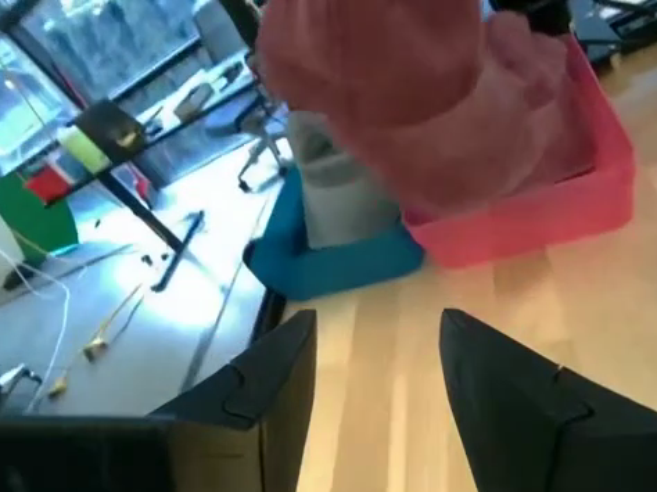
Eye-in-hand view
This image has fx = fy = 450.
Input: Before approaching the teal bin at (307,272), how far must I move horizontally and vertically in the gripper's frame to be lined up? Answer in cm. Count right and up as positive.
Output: -4.3, -12.5
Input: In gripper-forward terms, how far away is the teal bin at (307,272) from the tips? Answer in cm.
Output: 34.2
